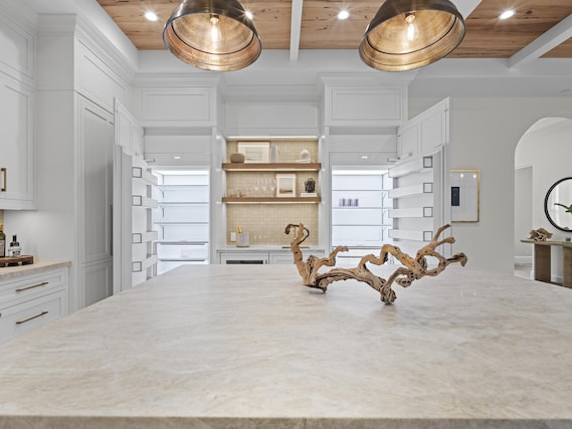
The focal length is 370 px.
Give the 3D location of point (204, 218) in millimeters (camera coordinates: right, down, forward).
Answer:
(-935, 45, 4198)

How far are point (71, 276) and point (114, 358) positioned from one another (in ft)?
7.93

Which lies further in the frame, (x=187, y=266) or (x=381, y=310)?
(x=187, y=266)

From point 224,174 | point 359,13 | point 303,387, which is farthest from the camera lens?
point 224,174

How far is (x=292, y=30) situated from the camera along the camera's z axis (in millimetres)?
3143

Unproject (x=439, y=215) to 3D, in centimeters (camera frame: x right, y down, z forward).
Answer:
(121, 1, 290)

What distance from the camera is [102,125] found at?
125 inches

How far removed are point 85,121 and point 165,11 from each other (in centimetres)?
111

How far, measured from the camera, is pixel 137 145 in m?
3.75

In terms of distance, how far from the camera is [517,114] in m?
4.56

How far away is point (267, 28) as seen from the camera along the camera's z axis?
3.29 meters

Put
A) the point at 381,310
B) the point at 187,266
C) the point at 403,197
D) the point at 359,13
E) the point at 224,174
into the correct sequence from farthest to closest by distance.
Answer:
the point at 224,174 > the point at 403,197 > the point at 359,13 > the point at 187,266 > the point at 381,310

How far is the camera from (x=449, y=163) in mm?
2858

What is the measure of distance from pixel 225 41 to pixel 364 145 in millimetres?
2816

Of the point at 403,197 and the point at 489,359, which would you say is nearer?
the point at 489,359

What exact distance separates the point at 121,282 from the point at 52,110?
1.40 m

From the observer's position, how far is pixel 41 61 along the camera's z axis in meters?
2.73

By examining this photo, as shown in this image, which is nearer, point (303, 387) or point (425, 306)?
point (303, 387)

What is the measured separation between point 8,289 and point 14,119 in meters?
1.22

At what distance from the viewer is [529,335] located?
0.81m

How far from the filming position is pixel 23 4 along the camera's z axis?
255 cm

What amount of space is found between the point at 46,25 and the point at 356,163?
3.05 metres

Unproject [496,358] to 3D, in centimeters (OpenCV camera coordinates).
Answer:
(38, 26, 68)
